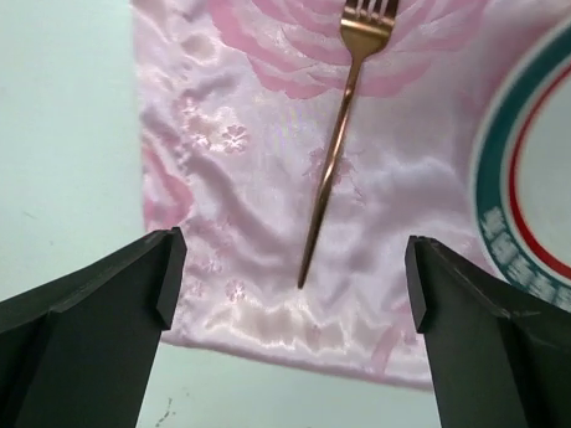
Question: Is the point at [197, 413] located more distant from the camera compared to the fork near [343, 125]?
Answer: Yes.

Question: Is the point at [124, 364] located more distant from the camera compared to the point at [130, 216]?
Answer: No.

Question: Is the point at [404, 225] located more distant from the camera compared to the point at [451, 52]?
Answer: Yes.

Question: From the camera, how far is the cloth near [226, 75]?
Answer: Depth: 26.8 cm.

Question: Say the depth of the point at [334, 99].
Answer: 26.3 cm or so.

